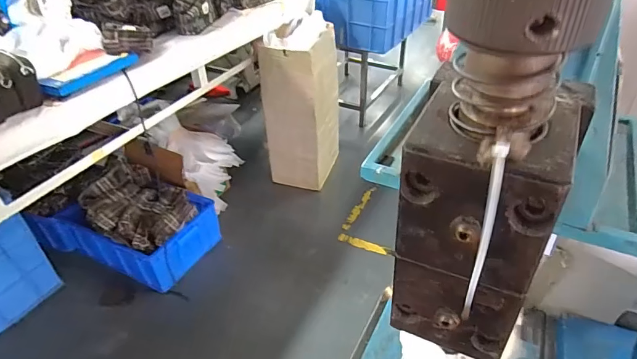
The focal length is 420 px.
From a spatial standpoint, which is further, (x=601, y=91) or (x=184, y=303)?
(x=184, y=303)

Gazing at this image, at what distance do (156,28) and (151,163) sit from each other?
538mm

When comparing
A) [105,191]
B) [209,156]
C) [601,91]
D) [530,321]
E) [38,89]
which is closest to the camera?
[601,91]

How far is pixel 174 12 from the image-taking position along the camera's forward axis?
4.782 feet

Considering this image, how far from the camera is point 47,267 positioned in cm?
158.6

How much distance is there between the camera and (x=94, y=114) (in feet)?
3.951

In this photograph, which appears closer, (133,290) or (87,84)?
(87,84)

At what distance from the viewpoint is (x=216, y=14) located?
1589 millimetres

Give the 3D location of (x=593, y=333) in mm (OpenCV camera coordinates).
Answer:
(805, 451, 1150)

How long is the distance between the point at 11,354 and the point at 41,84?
3.157 feet

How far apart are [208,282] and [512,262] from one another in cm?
157.5

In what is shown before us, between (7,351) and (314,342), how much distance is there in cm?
105.7

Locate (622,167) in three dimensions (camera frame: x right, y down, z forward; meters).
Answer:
(0.462, -0.018, 0.601)

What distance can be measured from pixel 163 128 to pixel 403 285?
1861 millimetres

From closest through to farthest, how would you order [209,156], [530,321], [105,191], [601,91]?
[601,91] < [530,321] < [105,191] < [209,156]

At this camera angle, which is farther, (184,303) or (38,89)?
(184,303)

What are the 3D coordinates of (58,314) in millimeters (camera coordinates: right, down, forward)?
(-934, 492, 1575)

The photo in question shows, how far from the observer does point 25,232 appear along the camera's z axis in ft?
4.965

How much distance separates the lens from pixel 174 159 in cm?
178.9

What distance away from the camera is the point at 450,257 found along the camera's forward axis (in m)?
0.170

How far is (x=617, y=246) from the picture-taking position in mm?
494

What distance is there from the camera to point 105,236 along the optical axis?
5.038 feet

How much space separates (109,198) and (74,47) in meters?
0.529
